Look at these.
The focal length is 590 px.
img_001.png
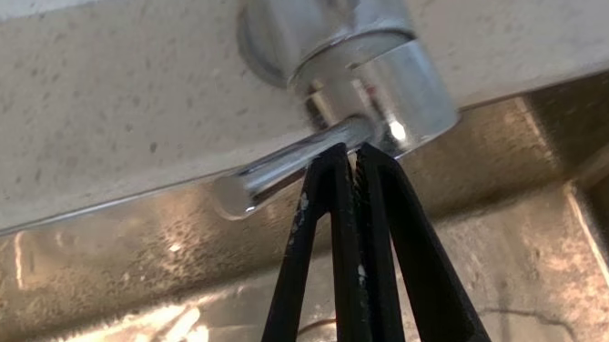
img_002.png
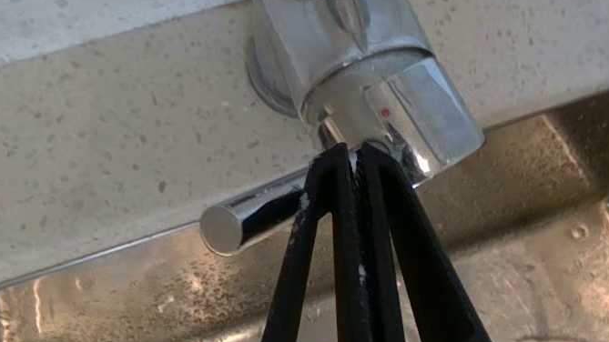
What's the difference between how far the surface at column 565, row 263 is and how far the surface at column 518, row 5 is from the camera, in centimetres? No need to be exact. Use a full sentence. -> The difference in camera distance, the surface at column 565, row 263 minus the surface at column 518, row 5, is 15 cm.
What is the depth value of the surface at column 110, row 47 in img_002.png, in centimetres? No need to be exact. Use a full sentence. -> The distance from the camera to the surface at column 110, row 47 in img_002.png is 29 cm.
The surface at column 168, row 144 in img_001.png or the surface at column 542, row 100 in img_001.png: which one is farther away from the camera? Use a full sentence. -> Comparing how far the surface at column 168, row 144 in img_001.png and the surface at column 542, row 100 in img_001.png are from the camera, the farther is the surface at column 542, row 100 in img_001.png.
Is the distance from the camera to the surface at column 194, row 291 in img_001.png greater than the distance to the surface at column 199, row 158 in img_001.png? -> yes
